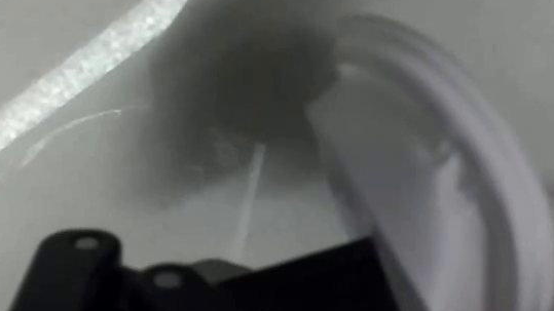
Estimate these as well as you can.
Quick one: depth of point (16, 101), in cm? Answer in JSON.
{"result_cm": 16}
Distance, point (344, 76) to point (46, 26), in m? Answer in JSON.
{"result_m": 0.06}
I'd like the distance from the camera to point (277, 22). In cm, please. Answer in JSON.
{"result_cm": 14}
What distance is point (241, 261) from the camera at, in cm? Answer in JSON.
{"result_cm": 18}
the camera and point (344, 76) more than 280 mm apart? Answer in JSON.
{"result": false}
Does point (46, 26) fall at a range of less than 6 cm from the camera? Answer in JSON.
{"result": false}
